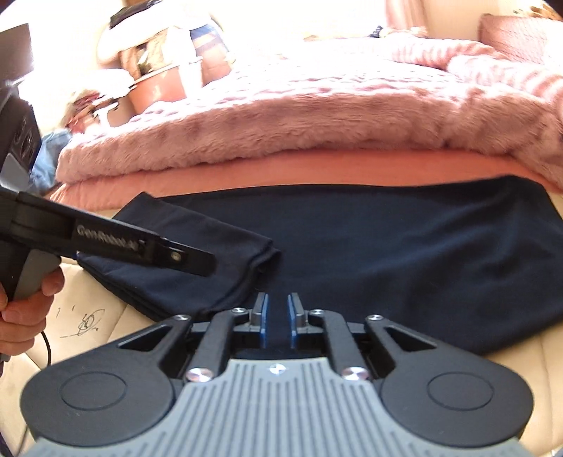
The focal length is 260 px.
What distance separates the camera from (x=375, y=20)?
157.8 cm

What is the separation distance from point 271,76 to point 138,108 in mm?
1349

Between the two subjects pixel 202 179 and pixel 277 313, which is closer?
pixel 277 313

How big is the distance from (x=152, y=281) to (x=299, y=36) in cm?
237.3

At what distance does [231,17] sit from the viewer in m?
1.595

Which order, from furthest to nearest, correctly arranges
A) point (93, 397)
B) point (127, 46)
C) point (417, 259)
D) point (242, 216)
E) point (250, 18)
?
point (250, 18) → point (127, 46) → point (242, 216) → point (417, 259) → point (93, 397)

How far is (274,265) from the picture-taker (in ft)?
0.725

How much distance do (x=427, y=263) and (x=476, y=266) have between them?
0.046m

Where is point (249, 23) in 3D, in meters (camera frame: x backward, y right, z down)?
(-1.707, -0.257, -1.837)

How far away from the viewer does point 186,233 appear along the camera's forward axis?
0.259 metres

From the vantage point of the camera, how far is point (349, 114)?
34.2cm

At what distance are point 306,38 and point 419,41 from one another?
4.017 feet

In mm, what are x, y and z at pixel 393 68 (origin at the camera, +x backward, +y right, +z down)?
(-860, 476, -705)

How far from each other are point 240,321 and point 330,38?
2.477m

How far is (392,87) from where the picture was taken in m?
0.359

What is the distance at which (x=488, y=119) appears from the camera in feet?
0.904

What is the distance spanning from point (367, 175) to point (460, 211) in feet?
0.440

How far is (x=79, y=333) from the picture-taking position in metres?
0.216

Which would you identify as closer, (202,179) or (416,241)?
(416,241)

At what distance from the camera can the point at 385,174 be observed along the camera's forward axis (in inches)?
12.58

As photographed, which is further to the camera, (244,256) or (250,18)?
(250,18)

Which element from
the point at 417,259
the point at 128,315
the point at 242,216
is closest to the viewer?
the point at 417,259

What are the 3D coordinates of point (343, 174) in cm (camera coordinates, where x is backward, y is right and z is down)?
(-33.5, 8.5, -8.2)
